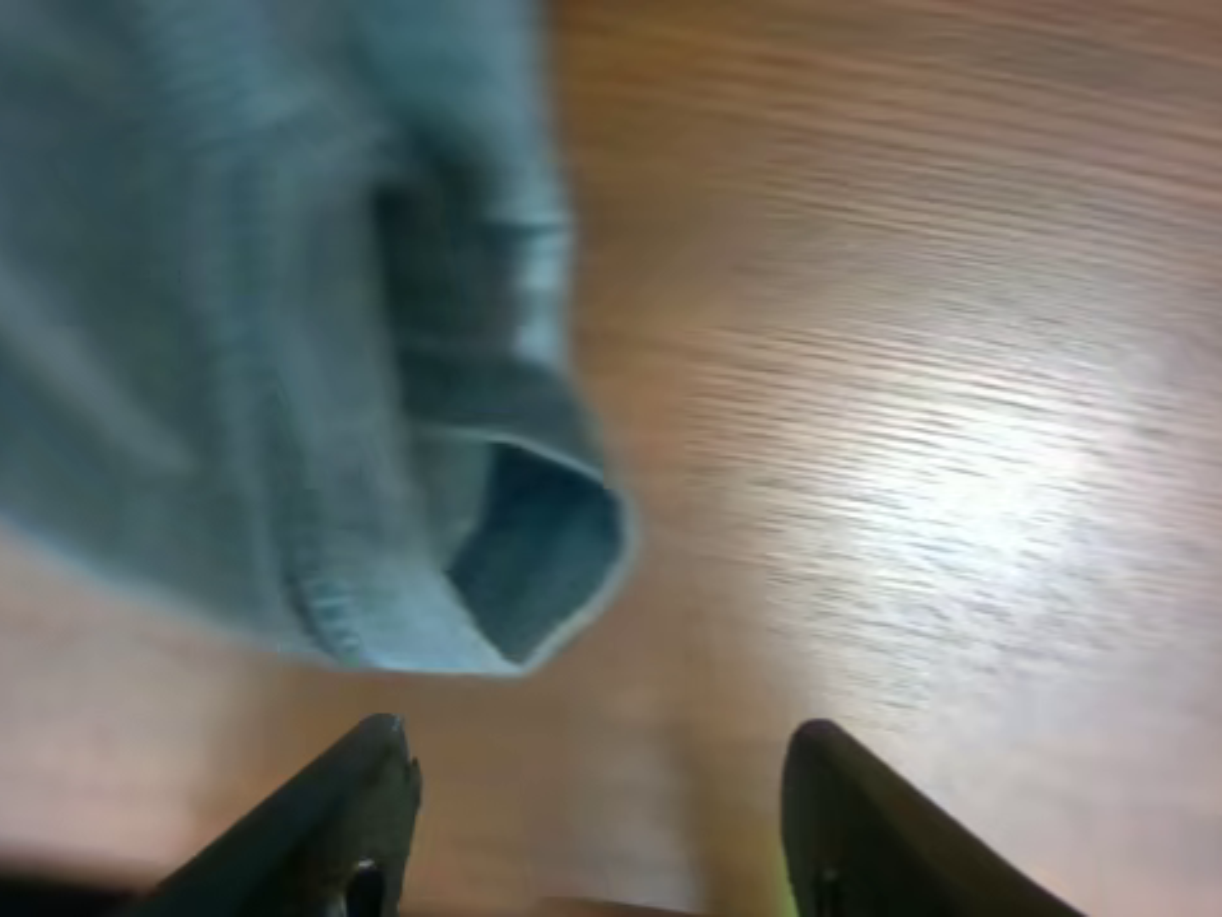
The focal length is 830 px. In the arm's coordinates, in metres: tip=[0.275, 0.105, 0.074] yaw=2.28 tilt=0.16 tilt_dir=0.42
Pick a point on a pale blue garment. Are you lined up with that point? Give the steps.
Pale blue garment: at (182, 217)
Spot straight below the gripper: (618, 397)
Error right in the image ≈ -0.077 m
Error up in the image ≈ 0.036 m
Image right, in the arm's axes = (cos(yaw), sin(yaw)) = (cos(2.28), sin(2.28)) = (-0.651, 0.759)
Image up, in the arm's axes = (-sin(yaw), cos(yaw)) = (-0.759, -0.651)
Move = error right * image right + error up * image up = -0.077 * (-0.651, 0.759) + 0.036 * (-0.759, -0.651) = (0.023, -0.082) m
Goal = tip + move = (0.275, 0.105) + (0.023, -0.082) = (0.298, 0.023) m
Length of the move = sqrt(0.023^2 + (-0.082)^2) = 0.085 m
Lined up (within 0.02 m)? 0.085 >= 0.02, so no
